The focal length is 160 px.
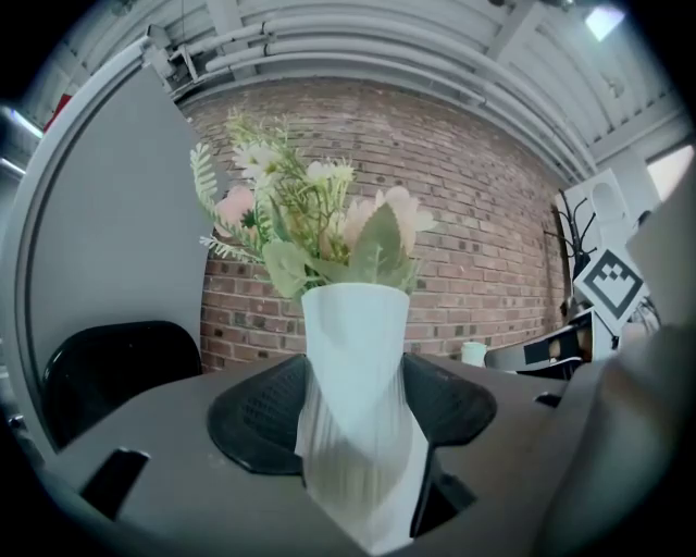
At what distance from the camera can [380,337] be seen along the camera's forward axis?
7.6 cm

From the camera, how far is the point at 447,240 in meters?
0.607

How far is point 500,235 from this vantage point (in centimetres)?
64.4

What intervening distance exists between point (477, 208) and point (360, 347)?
2.989ft

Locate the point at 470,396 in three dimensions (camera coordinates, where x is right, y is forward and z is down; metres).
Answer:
(0.039, 0.040, 0.040)

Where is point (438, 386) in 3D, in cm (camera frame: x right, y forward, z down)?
(3.6, 5.6, 4.5)

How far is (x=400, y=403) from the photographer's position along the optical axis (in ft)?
0.247

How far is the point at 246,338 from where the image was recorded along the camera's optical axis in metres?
0.503

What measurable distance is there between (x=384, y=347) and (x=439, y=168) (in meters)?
0.902

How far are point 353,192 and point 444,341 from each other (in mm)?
674

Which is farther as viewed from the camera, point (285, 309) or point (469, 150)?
point (469, 150)

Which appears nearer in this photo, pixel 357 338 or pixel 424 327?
pixel 357 338

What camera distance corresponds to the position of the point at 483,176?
2.229 feet

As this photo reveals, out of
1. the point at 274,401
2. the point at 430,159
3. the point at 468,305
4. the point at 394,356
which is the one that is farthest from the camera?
the point at 430,159

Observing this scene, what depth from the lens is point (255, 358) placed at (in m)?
0.498

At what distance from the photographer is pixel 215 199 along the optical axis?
0.450m

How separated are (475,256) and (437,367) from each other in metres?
0.758
